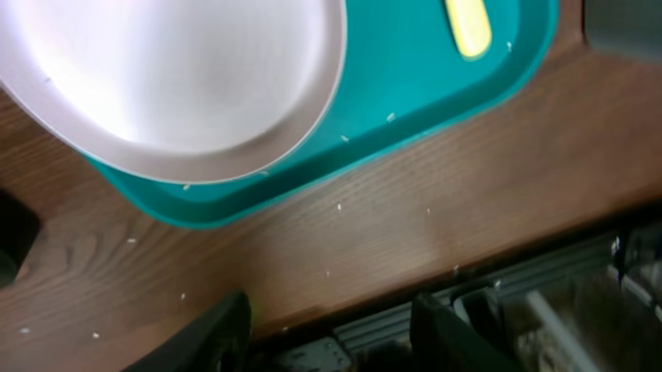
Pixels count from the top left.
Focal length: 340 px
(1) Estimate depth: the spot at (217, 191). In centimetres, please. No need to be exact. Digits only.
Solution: 26
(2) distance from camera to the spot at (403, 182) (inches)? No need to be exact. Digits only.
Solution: 11
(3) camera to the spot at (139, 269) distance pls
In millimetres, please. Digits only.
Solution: 298
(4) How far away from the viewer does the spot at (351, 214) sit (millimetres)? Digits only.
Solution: 292
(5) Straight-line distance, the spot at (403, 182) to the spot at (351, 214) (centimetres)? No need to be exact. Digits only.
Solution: 5
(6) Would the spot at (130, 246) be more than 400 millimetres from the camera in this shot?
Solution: no
